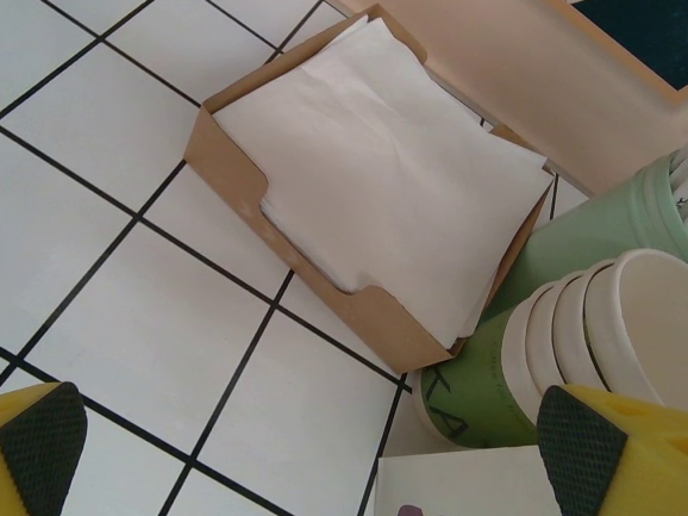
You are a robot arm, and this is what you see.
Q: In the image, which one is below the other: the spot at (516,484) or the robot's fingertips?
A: the spot at (516,484)
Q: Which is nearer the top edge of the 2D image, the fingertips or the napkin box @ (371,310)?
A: the napkin box @ (371,310)
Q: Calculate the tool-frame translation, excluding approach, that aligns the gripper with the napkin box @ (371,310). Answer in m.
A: right by 0.038 m, down by 0.094 m
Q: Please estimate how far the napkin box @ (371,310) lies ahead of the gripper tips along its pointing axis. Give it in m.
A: roughly 0.164 m
